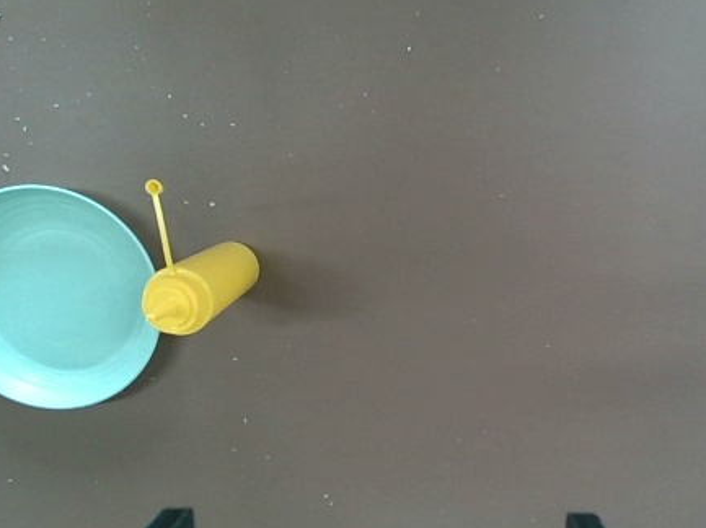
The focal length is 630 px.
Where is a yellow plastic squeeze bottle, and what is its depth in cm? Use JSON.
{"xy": [186, 294], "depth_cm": 41.7}
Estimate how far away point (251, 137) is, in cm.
54.0
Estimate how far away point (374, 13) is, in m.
0.521
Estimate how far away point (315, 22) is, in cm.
52.2
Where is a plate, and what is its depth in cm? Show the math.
Location: (38, 277)
Endpoints: (36, 186), (48, 409)
Span in the image = sqrt((48 - 36)^2 + (409 - 186)^2) = 223 px
Actual span ≈ 19.8 cm
Distance from the camera = focal length * actual span / span in the image = 630 * 19.8 / 223 = 55.9 cm
